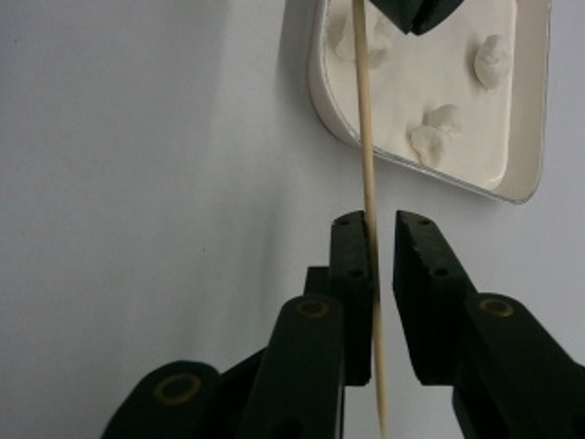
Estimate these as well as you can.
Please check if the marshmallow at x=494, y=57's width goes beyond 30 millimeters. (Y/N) N
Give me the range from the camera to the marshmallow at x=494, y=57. From where the picture was taken, the marshmallow at x=494, y=57 is about 194 millimeters away.
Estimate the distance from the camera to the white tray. The depth of the white tray is 217 millimeters.
